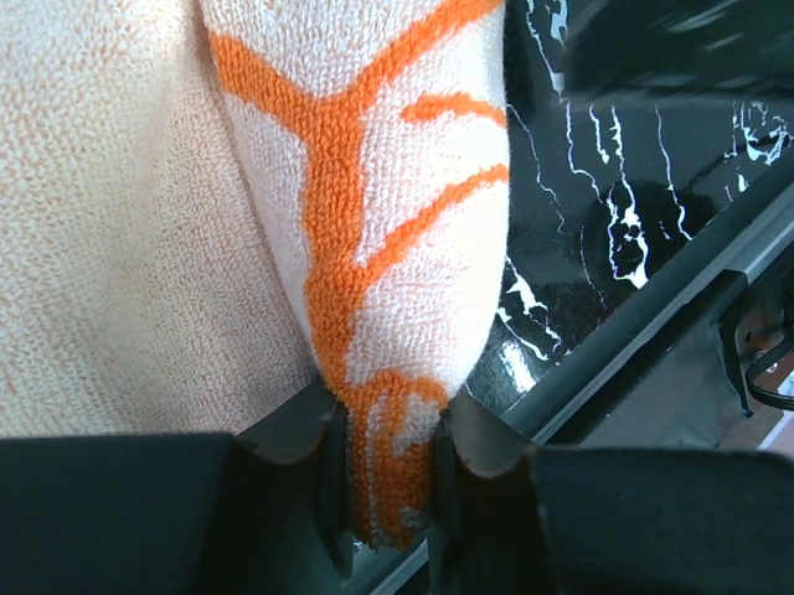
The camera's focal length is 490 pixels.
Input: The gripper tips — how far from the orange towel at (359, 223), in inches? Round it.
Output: I estimate 2 in.
